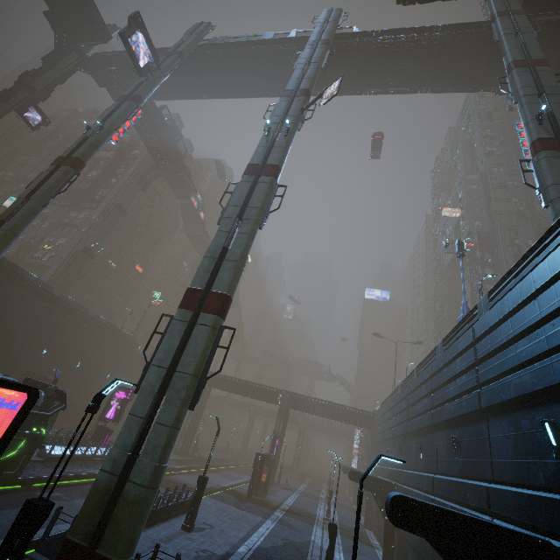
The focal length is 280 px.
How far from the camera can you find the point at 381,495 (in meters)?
21.3

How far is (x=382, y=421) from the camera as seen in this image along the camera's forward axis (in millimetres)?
32031

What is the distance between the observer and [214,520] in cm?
1823

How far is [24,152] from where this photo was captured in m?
64.4

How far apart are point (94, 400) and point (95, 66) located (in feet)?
153

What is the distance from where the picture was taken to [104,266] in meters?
50.3

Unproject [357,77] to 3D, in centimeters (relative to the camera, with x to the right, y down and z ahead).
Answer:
(856, -2238, 3094)

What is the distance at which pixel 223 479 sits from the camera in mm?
39500

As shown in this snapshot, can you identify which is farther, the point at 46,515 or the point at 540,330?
the point at 540,330

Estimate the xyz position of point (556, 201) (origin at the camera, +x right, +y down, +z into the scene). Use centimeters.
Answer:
(1247, -354, 1265)

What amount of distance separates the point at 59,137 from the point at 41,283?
49.2 m

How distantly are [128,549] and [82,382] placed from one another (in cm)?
3829

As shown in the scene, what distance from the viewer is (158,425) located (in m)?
9.95

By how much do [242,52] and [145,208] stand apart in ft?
123

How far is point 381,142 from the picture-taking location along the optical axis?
43125mm

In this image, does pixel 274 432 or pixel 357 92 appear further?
pixel 274 432

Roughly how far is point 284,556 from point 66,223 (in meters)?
55.5

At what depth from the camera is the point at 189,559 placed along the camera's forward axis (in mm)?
12266

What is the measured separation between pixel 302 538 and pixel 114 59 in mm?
54618

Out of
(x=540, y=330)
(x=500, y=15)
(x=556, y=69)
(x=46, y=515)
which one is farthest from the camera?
(x=556, y=69)

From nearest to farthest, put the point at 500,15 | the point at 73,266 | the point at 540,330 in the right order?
the point at 540,330, the point at 500,15, the point at 73,266

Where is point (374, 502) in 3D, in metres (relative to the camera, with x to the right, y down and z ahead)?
(10.08, 23.86, 30.00)

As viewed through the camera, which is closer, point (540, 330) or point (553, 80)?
point (540, 330)
